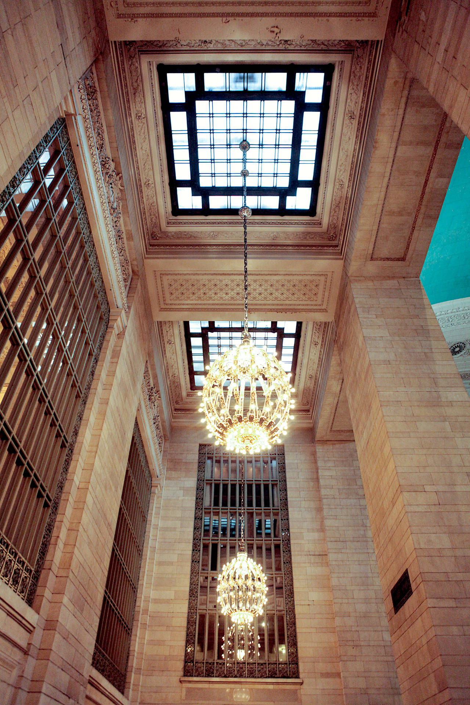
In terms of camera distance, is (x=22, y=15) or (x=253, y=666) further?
(x=253, y=666)

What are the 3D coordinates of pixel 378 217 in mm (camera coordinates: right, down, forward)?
(1894, -1782, 6844)

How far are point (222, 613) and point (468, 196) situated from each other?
11502mm

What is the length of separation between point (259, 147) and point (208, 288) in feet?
7.46

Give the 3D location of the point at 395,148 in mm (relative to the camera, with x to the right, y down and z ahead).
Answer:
(1920, -2440, 6191)

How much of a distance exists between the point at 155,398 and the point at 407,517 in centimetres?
544

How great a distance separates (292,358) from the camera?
33.9ft

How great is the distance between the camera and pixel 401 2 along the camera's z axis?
5180 mm

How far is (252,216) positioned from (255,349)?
3.19 m

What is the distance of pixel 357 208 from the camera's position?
22.8 feet

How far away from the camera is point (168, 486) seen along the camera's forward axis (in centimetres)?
1020

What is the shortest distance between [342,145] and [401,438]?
393 cm

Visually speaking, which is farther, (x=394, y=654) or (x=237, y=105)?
(x=237, y=105)

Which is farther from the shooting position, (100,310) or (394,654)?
(100,310)

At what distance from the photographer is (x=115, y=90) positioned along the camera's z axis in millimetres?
5973

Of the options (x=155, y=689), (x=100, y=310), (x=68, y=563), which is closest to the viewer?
(x=68, y=563)

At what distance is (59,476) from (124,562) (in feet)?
11.2

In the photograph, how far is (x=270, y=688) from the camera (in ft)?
26.0

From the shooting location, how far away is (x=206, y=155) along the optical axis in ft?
23.7

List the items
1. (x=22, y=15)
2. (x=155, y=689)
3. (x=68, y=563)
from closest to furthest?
(x=22, y=15) < (x=68, y=563) < (x=155, y=689)

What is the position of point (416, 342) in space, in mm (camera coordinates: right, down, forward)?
(2294, -127, 6516)

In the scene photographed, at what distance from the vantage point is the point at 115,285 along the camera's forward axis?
654 cm

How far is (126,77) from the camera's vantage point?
20.2 ft
